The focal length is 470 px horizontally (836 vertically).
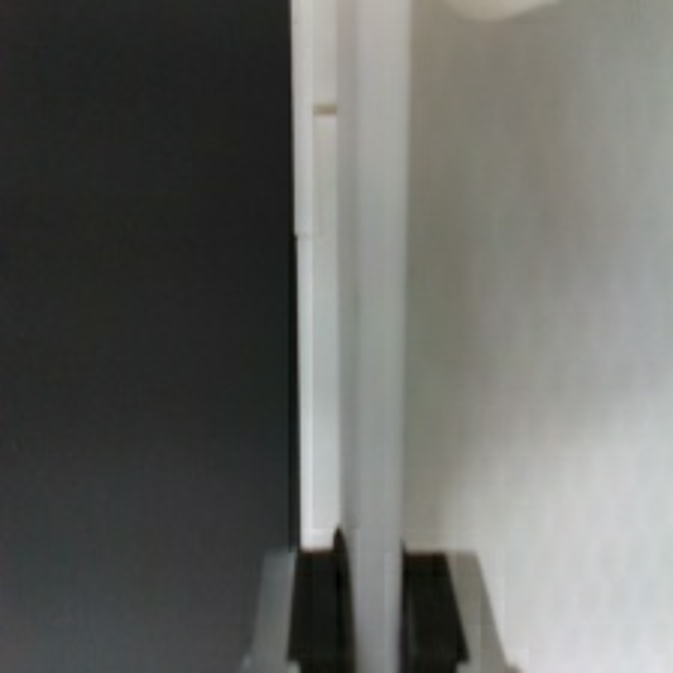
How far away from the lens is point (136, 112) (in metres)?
0.139

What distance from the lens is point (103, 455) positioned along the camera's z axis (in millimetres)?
152

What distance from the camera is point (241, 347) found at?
14.3 cm

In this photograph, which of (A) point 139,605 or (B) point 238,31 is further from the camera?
(A) point 139,605

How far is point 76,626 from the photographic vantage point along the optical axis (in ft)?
0.532

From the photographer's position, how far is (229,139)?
136 millimetres

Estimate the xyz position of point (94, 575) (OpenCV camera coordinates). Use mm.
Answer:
(-82, 46, 159)

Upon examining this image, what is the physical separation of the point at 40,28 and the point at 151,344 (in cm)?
6.3

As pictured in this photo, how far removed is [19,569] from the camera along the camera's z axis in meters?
0.163

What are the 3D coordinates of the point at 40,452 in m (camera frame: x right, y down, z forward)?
(-0.098, 0.022, 0.156)

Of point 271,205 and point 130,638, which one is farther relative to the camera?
point 130,638

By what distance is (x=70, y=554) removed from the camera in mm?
159

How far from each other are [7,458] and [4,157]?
0.055 m

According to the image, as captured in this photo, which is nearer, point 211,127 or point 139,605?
point 211,127

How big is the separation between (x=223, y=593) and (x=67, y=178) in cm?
8.6

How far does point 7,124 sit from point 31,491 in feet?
0.220

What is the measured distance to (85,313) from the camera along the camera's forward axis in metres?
0.147

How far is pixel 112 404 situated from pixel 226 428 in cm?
3.7

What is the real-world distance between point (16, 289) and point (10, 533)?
4.9 centimetres

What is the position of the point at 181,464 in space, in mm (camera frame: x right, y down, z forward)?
(-50, 23, 149)

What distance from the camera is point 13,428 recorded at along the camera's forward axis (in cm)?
15.5
